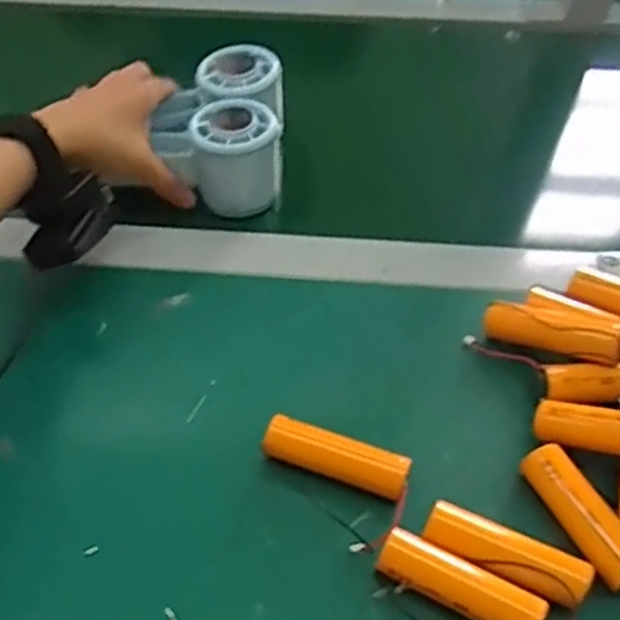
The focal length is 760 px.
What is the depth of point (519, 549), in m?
0.335
